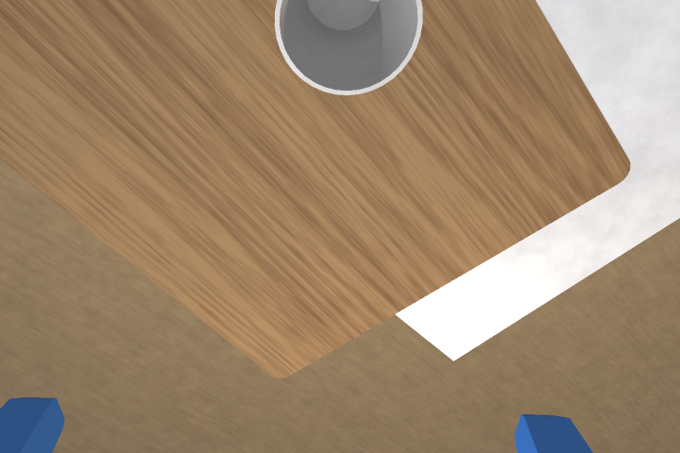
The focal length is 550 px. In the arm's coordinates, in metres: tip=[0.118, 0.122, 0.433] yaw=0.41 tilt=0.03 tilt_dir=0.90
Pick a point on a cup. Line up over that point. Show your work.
Cup: at (348, 41)
Spot straight below the gripper: above the image
Gap right in the image ≈ 0.025 m
Gap up in the image ≈ -0.026 m
Image right, in the arm's axes = (cos(yaw), sin(yaw)) = (cos(0.41), sin(0.41)) = (0.917, 0.399)
Image up, in the arm's axes = (-sin(yaw), cos(yaw)) = (-0.399, 0.917)
Move = gap right × image right + gap up × image up = 0.025 × (0.917, 0.399) + (-0.026) × (-0.399, 0.917) = (0.033, -0.014) m
Target = tip + move = (0.118, 0.122) + (0.033, -0.014) = (0.151, 0.108) m
Distance to move = √(0.033² + (-0.014)²) = 0.036 m
Lined up before the move (within 0.02 m)? 0.036 ≥ 0.02, so no
